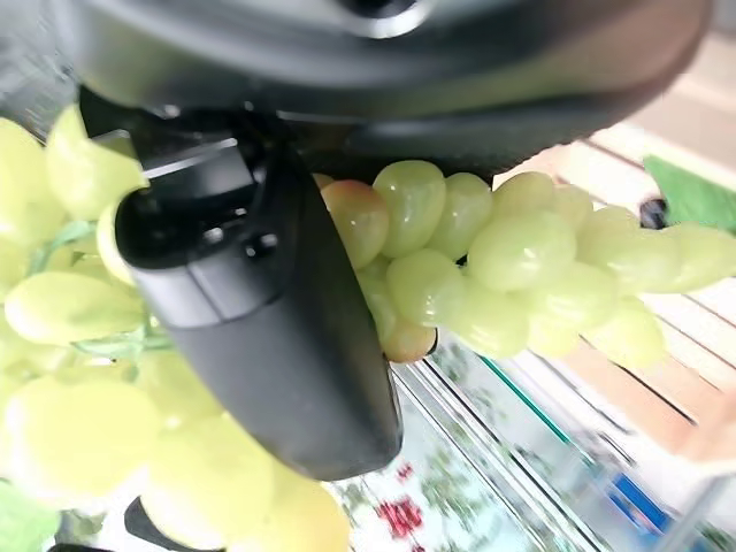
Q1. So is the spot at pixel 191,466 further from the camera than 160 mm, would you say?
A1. Nope

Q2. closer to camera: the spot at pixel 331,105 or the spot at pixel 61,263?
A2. The spot at pixel 331,105

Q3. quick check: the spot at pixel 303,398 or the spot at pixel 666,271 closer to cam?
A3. The spot at pixel 303,398

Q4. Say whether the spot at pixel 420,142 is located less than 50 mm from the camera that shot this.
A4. Nope

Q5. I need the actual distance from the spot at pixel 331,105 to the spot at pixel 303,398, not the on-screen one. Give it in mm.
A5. Roughly 52 mm

